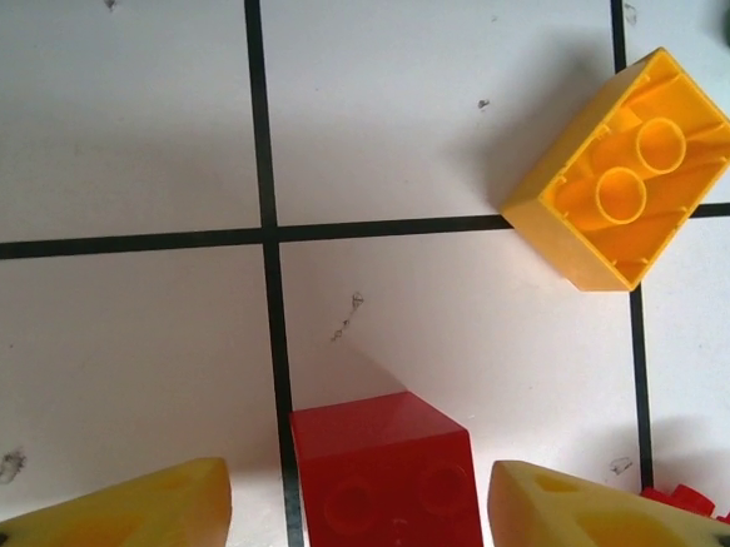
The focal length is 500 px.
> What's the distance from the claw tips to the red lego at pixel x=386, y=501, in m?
0.010 meters
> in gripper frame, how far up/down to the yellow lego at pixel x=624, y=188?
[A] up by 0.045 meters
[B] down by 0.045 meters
[A] up by 0.045 meters
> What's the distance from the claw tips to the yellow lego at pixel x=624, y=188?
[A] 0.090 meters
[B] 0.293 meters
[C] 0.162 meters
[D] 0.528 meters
[A] 0.090 meters
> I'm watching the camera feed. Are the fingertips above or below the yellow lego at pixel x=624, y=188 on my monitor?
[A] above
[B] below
[B] below
